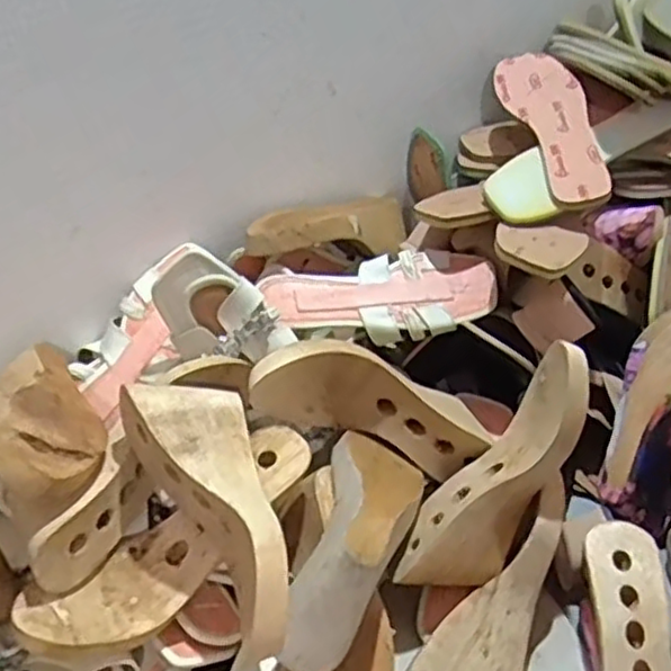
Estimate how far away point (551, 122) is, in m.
0.805
